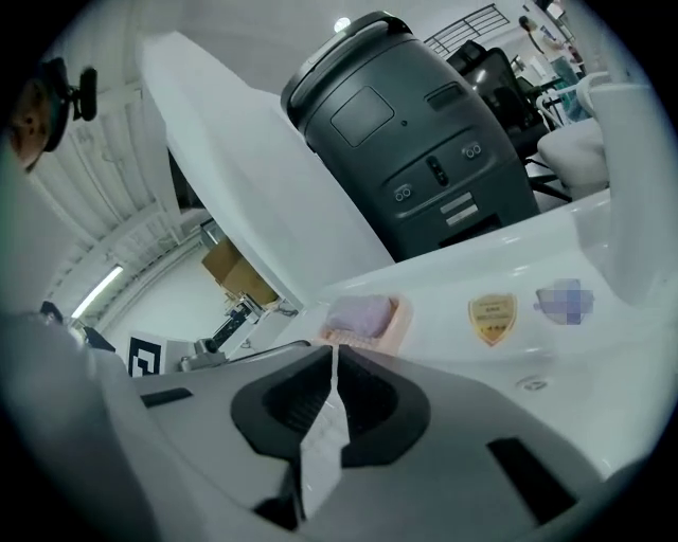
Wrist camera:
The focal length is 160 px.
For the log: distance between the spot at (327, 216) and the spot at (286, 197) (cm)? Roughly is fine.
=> I get 11 cm.
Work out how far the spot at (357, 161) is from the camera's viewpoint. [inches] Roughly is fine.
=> Roughly 17 in.
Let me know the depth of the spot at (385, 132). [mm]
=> The depth is 350 mm.
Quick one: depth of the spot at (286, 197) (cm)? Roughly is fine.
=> Somewhere near 32 cm.
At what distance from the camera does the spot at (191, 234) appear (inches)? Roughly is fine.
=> About 89 in.
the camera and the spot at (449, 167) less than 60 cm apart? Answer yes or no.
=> yes
